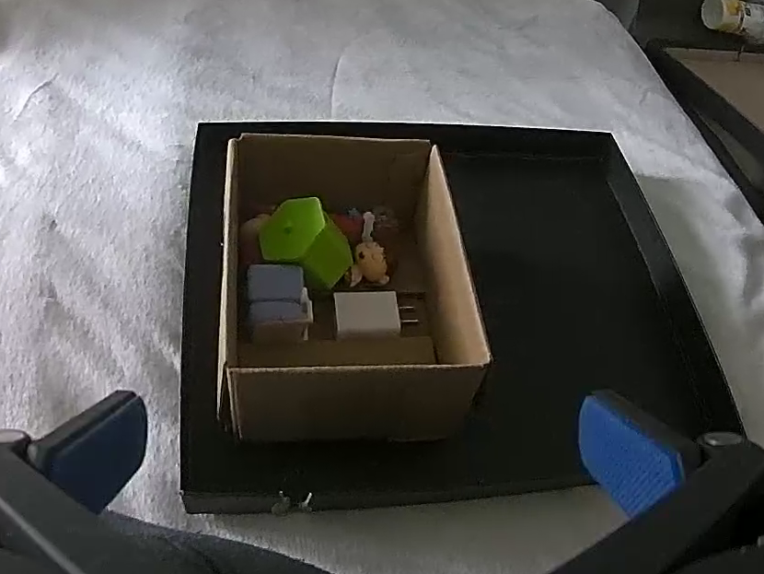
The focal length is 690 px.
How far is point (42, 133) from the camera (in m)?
0.627
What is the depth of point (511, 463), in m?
0.443
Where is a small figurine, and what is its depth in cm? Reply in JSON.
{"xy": [373, 263], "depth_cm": 50.1}
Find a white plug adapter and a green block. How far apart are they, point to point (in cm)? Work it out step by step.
White plug adapter: at (366, 315), depth ~ 48.4 cm
Green block: at (304, 237), depth ~ 46.9 cm
Offset across the image ~ 7.0 cm
Depth offset = 48.4 - 46.9 = 1.5 cm
Total distance = sqrt(offset across the image**2 + depth offset**2) = sqrt(7.0**2 + 1.5**2) = 7.2 cm
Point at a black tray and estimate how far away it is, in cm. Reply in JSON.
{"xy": [569, 283], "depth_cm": 56.5}
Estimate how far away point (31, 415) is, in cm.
41.9
